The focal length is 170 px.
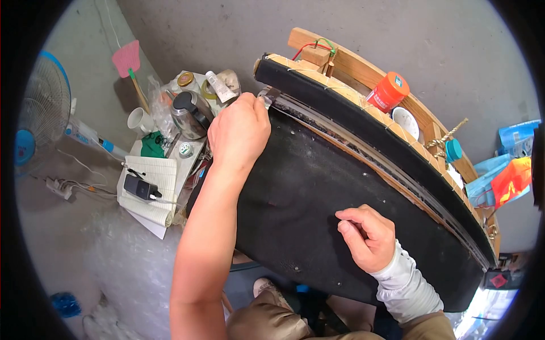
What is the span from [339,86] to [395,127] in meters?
0.095

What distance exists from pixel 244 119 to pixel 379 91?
219 millimetres

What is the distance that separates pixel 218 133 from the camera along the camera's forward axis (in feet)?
0.697

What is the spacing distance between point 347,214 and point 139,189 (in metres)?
0.553

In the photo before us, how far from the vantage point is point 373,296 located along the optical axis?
0.710ft

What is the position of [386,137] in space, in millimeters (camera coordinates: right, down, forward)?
(143, -41, 201)

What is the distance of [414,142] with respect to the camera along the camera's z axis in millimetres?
194

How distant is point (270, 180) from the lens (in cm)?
25.3

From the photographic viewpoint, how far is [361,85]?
328 millimetres

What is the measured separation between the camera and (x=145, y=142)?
19.00 inches

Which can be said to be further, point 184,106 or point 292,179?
point 184,106

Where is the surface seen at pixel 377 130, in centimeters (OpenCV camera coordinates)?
(12.8, -4.9, 20.4)

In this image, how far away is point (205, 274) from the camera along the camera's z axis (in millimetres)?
166

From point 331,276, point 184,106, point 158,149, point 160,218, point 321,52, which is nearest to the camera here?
point 321,52

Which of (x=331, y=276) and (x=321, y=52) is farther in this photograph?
(x=331, y=276)

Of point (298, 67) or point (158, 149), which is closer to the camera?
point (298, 67)

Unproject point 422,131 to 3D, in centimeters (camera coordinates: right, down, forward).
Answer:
(31.3, -7.9, 28.4)

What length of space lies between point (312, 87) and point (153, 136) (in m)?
0.561

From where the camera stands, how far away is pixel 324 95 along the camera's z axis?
0.204 m

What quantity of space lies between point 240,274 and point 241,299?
127 mm

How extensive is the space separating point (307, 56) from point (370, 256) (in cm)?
28.9

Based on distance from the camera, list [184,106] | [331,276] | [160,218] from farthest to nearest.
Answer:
[160,218]
[184,106]
[331,276]

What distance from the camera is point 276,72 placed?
0.683 feet
